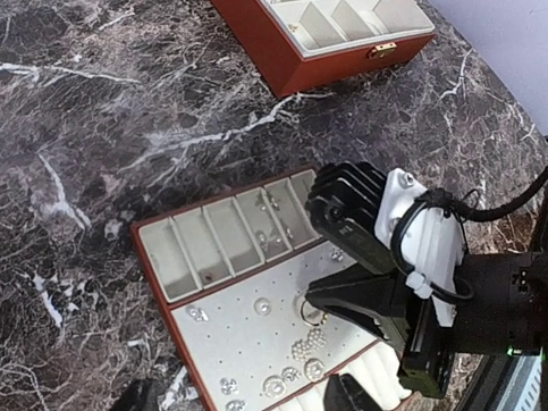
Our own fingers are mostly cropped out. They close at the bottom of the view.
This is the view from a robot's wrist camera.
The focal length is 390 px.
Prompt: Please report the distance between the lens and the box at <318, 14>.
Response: I'd say 38.0 cm.

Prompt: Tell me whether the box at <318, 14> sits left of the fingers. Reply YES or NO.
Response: NO.

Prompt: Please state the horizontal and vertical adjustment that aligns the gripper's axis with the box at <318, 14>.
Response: Go 8.4 cm right and 10.2 cm up.

